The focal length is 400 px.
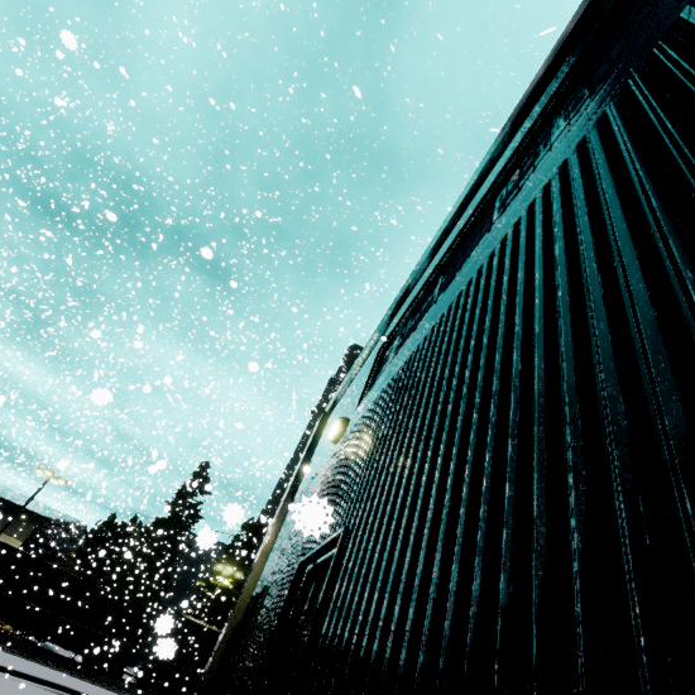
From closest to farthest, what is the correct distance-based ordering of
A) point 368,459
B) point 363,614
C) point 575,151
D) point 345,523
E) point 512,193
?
point 363,614 → point 575,151 → point 345,523 → point 368,459 → point 512,193

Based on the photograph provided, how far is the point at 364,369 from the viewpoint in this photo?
26.7 ft

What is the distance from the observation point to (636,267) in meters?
1.45

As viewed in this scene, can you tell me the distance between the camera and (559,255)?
6.95 ft

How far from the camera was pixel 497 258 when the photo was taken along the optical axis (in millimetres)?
3167

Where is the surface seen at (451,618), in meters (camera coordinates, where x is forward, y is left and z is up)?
(1.47, -0.39, -1.01)

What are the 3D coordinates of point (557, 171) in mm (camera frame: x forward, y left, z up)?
(2805, -1478, 1228)

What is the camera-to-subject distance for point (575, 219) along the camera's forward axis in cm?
215

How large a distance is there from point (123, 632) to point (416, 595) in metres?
37.2

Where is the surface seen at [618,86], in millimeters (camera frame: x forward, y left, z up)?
(2495, -1692, 1619)

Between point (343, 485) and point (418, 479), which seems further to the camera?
point (343, 485)

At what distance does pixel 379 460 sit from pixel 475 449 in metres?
1.73

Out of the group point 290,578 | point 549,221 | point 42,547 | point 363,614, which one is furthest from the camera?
point 42,547

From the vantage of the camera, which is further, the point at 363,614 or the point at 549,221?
the point at 549,221

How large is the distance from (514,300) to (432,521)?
1.35 metres

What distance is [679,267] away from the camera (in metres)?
1.25

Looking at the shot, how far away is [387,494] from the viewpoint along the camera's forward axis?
290cm

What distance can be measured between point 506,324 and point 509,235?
1.13 m

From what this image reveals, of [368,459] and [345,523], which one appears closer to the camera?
[345,523]

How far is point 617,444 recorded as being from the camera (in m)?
1.14

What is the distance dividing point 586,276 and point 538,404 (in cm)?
63

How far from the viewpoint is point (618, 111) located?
2.30 metres

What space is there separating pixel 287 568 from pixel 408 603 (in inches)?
162
